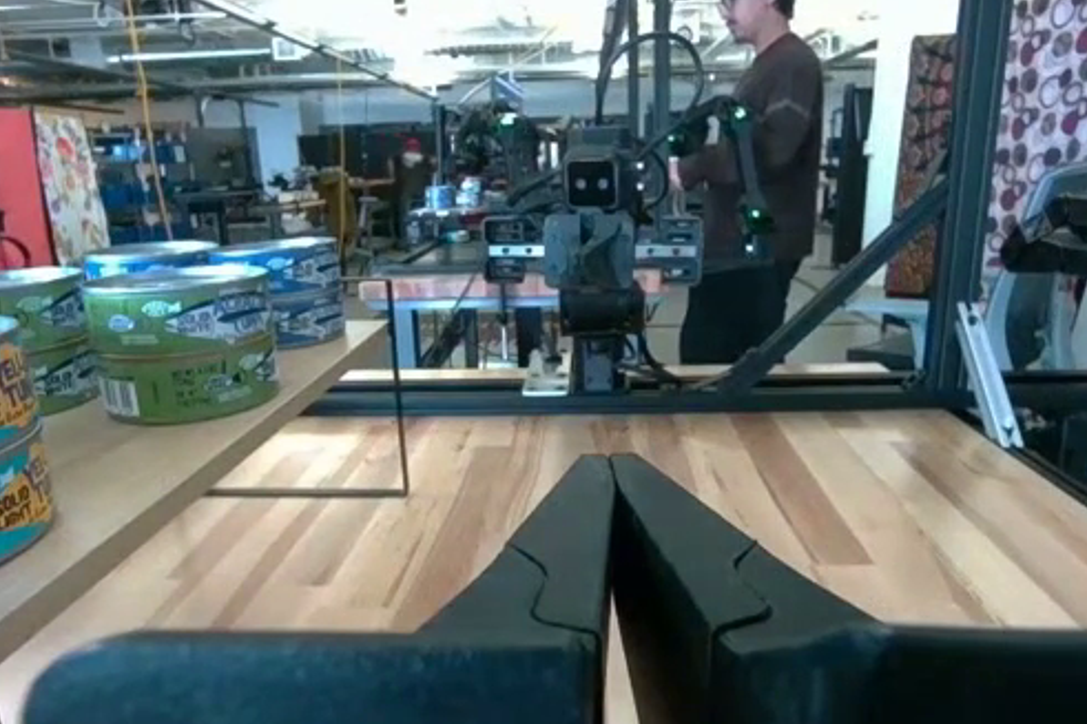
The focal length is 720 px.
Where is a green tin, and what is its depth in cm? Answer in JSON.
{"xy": [169, 390], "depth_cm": 32.9}
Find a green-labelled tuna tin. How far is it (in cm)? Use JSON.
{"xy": [187, 311], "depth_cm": 32.5}
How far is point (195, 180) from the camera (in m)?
4.47
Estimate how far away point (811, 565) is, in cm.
46.7
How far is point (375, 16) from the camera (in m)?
4.15
